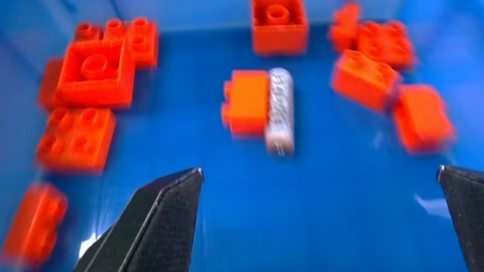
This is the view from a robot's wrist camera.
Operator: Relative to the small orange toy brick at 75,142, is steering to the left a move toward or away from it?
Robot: toward
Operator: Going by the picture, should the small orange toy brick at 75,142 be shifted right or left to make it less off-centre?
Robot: right
